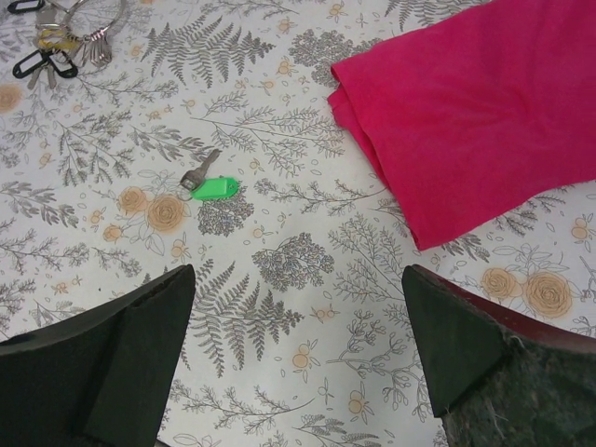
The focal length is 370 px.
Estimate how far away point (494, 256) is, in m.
0.322
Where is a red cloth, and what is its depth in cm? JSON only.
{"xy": [468, 111], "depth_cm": 34.0}
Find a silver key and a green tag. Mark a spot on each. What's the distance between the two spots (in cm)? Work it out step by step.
Silver key: at (193, 179), depth ≈ 36.9 cm
Green tag: at (216, 188), depth ≈ 36.2 cm
Gap across the image ≈ 2.8 cm
Depth gap = 36.9 - 36.2 = 0.7 cm
Distance = √(gap across the image² + depth gap²) = √(2.8² + 0.7²) = 2.9 cm
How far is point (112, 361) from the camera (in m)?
0.085
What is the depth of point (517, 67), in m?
0.352
